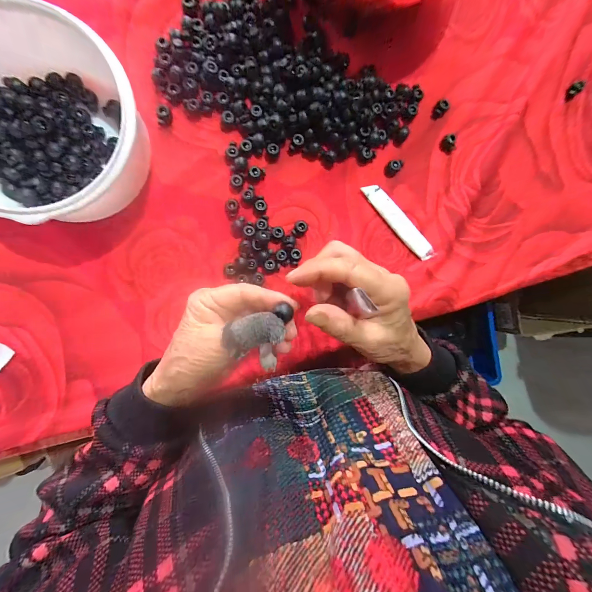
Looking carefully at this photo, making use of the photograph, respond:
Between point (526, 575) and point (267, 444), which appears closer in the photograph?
point (526, 575)

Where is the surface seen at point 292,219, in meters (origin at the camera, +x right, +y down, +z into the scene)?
(-0.004, -0.089, 0.312)

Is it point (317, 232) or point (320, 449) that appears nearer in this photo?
point (320, 449)

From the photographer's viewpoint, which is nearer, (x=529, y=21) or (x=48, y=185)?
(x=48, y=185)

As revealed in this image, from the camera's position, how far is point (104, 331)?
0.29 m

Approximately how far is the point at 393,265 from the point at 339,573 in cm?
27.0

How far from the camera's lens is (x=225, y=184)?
0.30m

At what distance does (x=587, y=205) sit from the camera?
33.8 centimetres

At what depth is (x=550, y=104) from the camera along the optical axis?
0.33m

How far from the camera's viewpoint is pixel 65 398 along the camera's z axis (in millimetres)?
283

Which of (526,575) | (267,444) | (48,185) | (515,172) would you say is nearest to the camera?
(526,575)

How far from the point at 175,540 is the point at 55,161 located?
334 mm

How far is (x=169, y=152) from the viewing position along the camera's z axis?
0.945 ft

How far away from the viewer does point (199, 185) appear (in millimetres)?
294

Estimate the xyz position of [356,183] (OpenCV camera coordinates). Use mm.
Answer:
(71, -131, 312)

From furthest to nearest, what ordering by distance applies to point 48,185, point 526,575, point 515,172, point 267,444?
point 515,172 → point 48,185 → point 267,444 → point 526,575

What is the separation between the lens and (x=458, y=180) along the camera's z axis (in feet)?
1.06

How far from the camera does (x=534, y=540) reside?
13.1 cm

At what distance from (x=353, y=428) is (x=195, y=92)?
359mm

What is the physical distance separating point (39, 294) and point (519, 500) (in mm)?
426

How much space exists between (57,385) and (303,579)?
29.7cm

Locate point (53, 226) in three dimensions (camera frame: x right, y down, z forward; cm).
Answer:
(-25.1, -7.2, 27.8)

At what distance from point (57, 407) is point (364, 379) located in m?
0.32
